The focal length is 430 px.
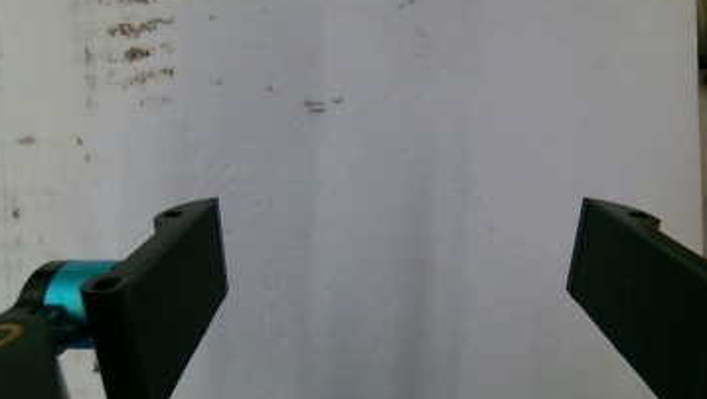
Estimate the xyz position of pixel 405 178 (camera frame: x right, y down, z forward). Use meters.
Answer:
(0.022, -0.009, 0.183)

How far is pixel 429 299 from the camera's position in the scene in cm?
18.1

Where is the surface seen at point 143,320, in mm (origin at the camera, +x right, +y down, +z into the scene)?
(-33, 19, 68)

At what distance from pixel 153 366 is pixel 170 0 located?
0.170m

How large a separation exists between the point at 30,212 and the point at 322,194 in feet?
0.416

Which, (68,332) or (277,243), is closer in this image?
(68,332)

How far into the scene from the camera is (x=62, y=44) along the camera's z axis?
18.8 centimetres

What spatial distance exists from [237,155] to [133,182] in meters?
0.047

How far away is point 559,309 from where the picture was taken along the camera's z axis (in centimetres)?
17.9

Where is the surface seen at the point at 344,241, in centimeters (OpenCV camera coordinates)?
(-0.4, 1.8, 18.3)

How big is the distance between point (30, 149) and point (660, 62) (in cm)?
27.4

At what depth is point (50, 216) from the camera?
186mm

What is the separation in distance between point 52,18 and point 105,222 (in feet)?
0.300

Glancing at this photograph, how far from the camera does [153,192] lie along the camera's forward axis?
0.607 feet

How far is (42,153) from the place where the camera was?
18.7 cm

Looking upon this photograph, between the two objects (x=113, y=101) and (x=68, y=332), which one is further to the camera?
(x=113, y=101)

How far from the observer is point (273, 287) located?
7.19 inches

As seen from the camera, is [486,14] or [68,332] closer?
[68,332]

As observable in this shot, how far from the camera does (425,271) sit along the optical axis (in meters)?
0.181

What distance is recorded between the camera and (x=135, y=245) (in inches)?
7.26
